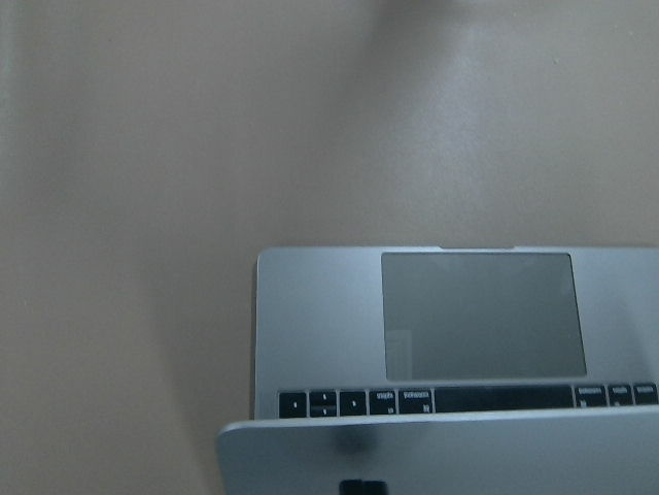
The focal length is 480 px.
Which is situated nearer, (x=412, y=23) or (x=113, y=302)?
(x=113, y=302)

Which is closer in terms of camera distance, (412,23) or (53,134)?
(53,134)

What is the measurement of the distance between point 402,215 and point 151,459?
231 mm

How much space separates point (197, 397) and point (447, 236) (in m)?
0.204

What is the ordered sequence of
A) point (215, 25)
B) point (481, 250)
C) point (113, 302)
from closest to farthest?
point (113, 302), point (481, 250), point (215, 25)

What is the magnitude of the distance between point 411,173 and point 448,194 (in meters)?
0.031

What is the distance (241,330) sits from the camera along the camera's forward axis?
321mm

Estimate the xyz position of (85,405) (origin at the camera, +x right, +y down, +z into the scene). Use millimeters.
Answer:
(-154, 98, 302)

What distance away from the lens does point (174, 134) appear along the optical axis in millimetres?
348

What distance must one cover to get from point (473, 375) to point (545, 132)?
0.197m

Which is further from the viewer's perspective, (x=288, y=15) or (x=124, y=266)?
(x=288, y=15)

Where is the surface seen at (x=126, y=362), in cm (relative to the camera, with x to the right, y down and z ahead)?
(-13.2, 7.3, 31.0)

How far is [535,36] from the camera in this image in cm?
39.2

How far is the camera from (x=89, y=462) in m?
0.295

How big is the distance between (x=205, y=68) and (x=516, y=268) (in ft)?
0.891

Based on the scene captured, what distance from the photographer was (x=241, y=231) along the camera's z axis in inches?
13.21

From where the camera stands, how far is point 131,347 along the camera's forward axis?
0.312 metres

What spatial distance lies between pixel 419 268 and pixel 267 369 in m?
0.123

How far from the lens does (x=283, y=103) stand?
1.183 ft

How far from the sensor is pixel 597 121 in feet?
1.245

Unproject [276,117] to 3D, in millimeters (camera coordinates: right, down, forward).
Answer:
(-40, -99, 357)

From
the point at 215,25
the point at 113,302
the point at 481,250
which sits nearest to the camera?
the point at 113,302

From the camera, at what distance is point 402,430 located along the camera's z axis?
0.171 meters
